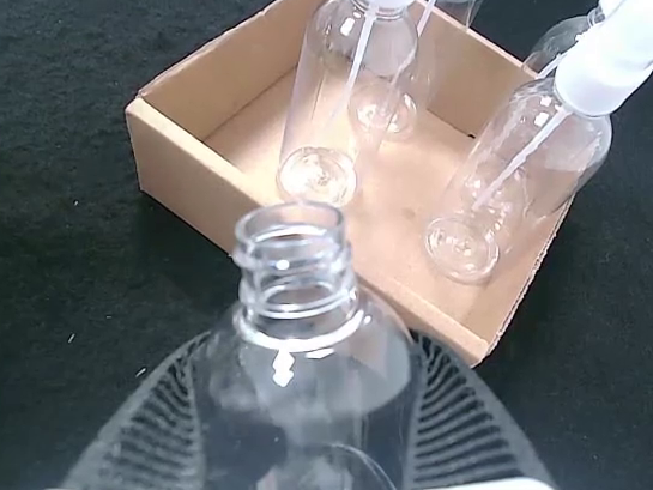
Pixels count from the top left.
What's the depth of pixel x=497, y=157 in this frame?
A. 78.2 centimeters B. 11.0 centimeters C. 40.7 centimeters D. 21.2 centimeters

D. 21.2 centimeters

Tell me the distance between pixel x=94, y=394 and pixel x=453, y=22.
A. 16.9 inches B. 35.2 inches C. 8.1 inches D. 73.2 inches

C. 8.1 inches

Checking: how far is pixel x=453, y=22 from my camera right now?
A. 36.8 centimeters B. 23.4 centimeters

B. 23.4 centimeters

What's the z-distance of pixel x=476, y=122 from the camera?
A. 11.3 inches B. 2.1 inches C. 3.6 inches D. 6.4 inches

A. 11.3 inches

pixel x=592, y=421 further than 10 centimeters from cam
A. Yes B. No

A. Yes

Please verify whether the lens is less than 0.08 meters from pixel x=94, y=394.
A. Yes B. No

B. No

